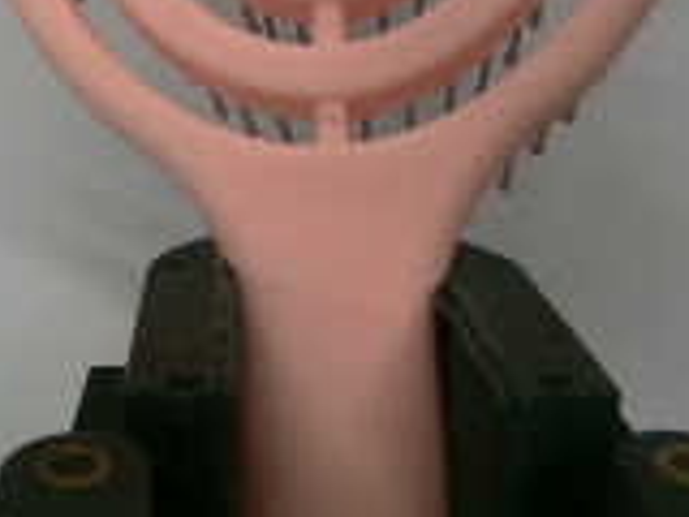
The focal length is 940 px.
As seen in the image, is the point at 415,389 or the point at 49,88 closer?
the point at 415,389

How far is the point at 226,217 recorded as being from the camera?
7.7 centimetres

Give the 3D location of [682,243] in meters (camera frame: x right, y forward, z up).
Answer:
(0.050, 0.147, 0.002)

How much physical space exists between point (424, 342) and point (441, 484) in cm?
1.3

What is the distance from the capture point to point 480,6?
76 mm

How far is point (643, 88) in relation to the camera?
155mm

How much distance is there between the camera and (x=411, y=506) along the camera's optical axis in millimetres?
79

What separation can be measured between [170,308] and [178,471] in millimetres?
14

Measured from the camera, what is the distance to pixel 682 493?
6.8 cm

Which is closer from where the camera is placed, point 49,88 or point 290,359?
point 290,359

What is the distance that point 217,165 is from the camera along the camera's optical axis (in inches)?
3.00

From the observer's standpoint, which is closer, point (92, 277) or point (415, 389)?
point (415, 389)

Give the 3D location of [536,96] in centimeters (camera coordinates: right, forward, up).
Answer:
(1.5, 7.8, 1.3)

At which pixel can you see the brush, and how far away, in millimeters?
(346,2), 76 millimeters

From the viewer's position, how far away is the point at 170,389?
7.0 cm

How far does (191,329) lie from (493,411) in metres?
0.024

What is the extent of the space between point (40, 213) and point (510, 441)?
100 millimetres

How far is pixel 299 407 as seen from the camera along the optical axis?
0.078 m
